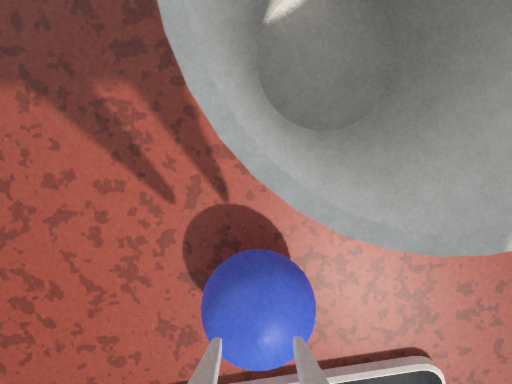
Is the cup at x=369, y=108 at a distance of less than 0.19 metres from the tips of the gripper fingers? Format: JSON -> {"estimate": true}
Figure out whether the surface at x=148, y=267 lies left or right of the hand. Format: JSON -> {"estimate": "left"}
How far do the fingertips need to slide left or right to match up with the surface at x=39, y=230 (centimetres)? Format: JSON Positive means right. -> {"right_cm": -8.4}
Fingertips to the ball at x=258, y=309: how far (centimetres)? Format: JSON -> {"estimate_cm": 1.4}
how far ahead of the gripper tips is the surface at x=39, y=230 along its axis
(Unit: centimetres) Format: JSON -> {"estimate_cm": 4.9}
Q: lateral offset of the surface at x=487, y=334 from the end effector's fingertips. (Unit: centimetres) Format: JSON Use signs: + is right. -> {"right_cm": 9.9}
